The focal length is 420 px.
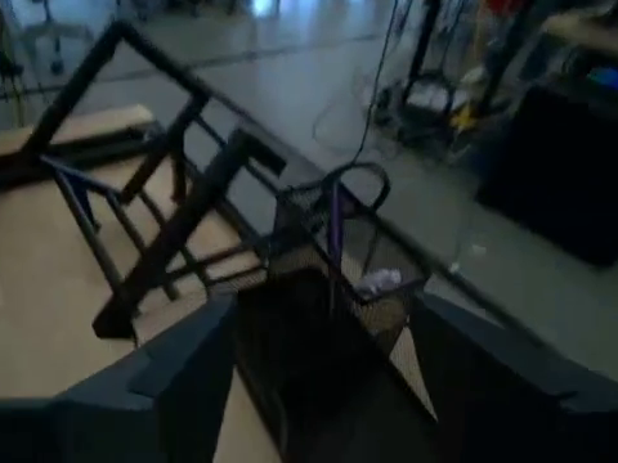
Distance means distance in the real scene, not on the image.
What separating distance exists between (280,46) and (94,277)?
3.035 meters

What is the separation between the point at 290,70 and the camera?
2.884m

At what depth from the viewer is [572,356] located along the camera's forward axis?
4.685ft

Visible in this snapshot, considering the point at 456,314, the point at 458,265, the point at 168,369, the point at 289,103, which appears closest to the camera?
the point at 168,369

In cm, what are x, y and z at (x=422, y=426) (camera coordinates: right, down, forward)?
(11.7, 20.1, 43.7)

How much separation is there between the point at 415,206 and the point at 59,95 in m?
1.647

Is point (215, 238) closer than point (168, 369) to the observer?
No

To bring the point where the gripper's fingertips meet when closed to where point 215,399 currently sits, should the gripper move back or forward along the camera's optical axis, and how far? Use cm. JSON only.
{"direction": "back", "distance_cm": 3.0}

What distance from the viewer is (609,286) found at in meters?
1.709

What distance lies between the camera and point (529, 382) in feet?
0.204

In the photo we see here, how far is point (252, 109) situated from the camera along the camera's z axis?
95.05 inches

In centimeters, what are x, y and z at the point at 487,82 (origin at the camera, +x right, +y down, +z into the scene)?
(100.0, -83.9, 241.7)

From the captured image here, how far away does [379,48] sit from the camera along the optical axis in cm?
332.9

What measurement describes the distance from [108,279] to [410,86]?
2.367m

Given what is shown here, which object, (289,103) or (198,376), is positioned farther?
(289,103)

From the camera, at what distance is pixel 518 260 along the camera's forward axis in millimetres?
1750

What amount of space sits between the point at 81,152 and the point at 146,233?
24.1 cm

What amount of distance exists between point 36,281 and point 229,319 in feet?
1.736

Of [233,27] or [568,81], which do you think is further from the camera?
[233,27]

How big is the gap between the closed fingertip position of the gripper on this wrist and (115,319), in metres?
0.268

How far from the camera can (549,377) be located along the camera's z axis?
0.208 ft

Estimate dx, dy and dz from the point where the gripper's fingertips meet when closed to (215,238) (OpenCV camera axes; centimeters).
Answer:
(-13.9, -0.9, 48.8)

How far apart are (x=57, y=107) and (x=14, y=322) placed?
0.837 ft

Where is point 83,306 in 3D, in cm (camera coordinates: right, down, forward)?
(-27.2, 9.1, 48.3)

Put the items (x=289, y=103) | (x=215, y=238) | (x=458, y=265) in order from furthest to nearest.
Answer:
(x=289, y=103)
(x=458, y=265)
(x=215, y=238)

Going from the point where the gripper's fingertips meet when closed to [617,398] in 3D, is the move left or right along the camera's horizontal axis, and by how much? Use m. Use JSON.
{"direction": "right", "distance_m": 0.037}

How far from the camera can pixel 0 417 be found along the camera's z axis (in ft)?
0.109
